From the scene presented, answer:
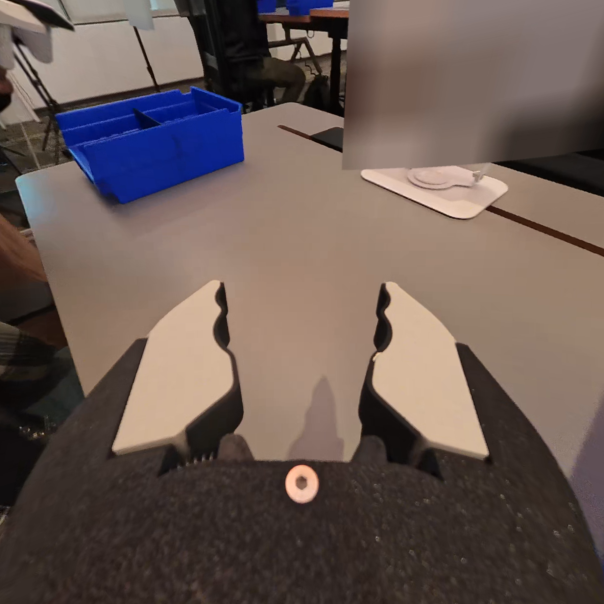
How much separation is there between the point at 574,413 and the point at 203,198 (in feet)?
1.86

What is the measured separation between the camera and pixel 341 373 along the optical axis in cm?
25.9

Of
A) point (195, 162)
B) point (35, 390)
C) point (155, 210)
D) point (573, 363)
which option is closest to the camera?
point (573, 363)

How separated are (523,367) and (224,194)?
50.4cm

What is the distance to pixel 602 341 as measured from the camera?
0.27 meters

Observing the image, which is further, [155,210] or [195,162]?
[195,162]

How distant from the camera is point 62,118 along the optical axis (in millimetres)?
502

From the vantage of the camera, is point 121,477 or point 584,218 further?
point 584,218

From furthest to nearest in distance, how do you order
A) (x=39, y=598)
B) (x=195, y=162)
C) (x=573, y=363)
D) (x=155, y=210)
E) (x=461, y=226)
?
1. (x=195, y=162)
2. (x=155, y=210)
3. (x=461, y=226)
4. (x=573, y=363)
5. (x=39, y=598)

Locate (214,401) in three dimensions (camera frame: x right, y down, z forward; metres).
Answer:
(-0.022, 0.025, 0.068)

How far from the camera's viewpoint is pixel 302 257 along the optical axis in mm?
371

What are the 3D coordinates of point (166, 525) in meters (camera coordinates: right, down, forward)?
(-0.022, 0.037, 0.044)

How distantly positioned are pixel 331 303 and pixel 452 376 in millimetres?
242

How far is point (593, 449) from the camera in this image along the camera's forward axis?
0.689 ft

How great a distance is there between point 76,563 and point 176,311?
0.235 ft

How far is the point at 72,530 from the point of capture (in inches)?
1.83

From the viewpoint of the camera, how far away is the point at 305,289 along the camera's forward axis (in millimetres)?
333

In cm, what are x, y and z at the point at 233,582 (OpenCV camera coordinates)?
(-1.0, 4.0, 3.9)

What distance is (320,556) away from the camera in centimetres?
4.1

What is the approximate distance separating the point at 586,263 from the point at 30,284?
0.81 metres

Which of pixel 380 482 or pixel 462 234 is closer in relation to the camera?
pixel 380 482

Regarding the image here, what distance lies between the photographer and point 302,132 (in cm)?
68.2

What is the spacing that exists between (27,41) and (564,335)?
2.313 ft
